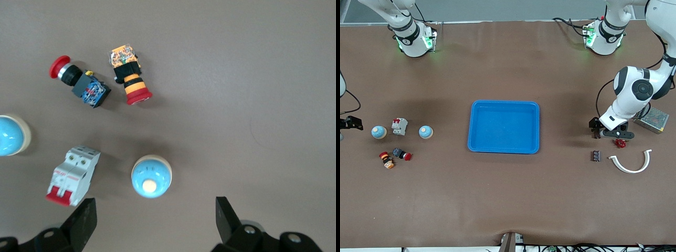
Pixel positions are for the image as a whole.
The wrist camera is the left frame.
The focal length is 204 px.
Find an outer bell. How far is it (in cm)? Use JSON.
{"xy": [151, 178], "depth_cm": 29.0}
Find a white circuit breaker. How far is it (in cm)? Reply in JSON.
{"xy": [71, 176], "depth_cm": 26.5}
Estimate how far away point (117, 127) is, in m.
0.32
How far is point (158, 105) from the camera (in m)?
0.31
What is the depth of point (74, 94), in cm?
30.8
